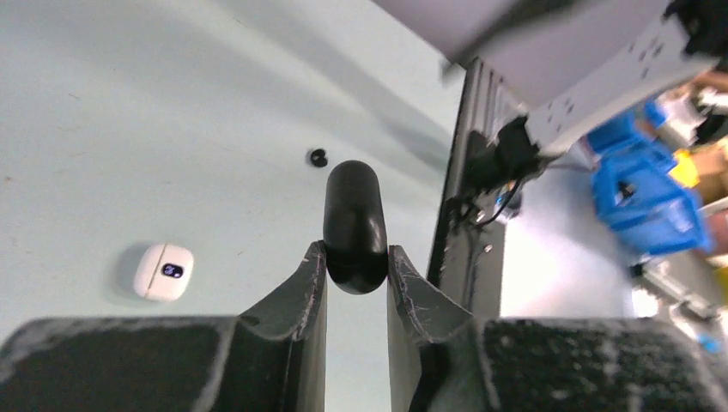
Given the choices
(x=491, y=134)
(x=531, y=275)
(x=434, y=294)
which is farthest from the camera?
(x=491, y=134)

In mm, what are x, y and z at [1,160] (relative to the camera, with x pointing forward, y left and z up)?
(332, 331, 42)

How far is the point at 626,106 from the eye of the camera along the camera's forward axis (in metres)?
0.423

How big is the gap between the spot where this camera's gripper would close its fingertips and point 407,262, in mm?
31

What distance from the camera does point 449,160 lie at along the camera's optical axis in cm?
64.5

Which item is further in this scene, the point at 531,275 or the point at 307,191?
the point at 531,275

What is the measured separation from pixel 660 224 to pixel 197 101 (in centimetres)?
88.1

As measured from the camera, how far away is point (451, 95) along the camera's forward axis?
72.0 cm

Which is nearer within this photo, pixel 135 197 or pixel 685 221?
pixel 135 197

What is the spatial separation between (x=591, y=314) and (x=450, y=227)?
35.1cm

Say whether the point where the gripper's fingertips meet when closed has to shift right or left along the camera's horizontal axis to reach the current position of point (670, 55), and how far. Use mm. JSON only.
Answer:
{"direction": "right", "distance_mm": 311}

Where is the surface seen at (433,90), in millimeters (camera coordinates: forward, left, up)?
(695, -125, 218)

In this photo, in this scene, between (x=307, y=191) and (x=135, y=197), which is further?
(x=307, y=191)

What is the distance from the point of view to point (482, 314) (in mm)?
541

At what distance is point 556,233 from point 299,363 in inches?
29.73

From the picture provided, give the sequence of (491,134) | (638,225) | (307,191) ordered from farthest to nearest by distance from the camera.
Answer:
(638,225), (491,134), (307,191)

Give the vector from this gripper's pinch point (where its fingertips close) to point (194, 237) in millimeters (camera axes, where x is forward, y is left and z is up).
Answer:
(240, 181, -14)

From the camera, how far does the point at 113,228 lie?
13.98 inches

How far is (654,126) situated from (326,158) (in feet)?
3.080

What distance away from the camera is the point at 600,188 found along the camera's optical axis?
32.33 inches

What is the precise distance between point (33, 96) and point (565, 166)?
91.1 centimetres

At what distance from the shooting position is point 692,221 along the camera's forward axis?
2.612ft

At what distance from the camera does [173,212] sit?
0.389 meters

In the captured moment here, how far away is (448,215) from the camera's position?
58.6 centimetres

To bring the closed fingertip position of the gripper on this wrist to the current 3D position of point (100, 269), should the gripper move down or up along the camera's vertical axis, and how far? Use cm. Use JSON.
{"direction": "down", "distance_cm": 4.0}

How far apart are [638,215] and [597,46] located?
35.1cm

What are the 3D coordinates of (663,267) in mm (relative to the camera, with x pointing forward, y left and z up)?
(854, -692, -142)
